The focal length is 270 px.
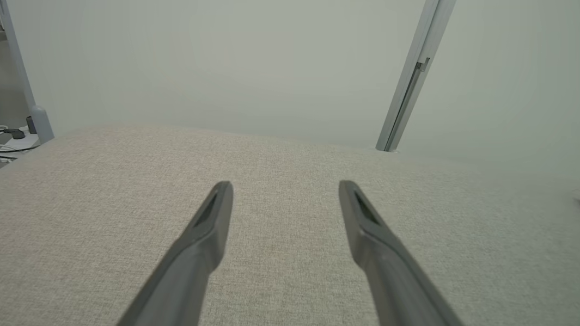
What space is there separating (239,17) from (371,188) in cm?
51.4

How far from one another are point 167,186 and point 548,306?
0.384 metres

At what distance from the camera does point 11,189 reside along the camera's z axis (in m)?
0.276

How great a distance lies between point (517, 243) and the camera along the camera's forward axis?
0.929ft

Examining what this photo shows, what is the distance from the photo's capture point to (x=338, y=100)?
0.720 metres

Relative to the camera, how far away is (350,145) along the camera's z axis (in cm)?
78.3

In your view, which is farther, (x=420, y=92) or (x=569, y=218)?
(x=420, y=92)

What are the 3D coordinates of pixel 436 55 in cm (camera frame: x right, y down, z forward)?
(37.1, -27.3, 66.7)

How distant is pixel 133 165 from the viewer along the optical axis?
1.082ft

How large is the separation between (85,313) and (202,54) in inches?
24.35

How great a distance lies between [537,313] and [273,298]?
0.735 ft

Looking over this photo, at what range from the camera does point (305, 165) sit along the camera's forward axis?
0.378 meters

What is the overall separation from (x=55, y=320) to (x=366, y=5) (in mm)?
721

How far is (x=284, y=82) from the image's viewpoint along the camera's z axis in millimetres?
697

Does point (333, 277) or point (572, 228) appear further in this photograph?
point (572, 228)

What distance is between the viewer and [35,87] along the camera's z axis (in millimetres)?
707

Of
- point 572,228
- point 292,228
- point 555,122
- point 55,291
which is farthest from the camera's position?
point 555,122

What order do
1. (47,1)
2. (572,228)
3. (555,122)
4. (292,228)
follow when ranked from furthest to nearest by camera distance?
1. (555,122)
2. (47,1)
3. (572,228)
4. (292,228)

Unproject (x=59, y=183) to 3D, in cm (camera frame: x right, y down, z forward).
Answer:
(-25.3, 2.2, 28.8)

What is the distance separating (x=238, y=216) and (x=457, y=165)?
1.302 ft

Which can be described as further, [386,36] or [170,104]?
[170,104]

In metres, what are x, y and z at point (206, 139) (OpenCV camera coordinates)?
(-0.133, -0.038, 0.431)

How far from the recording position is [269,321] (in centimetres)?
18.4
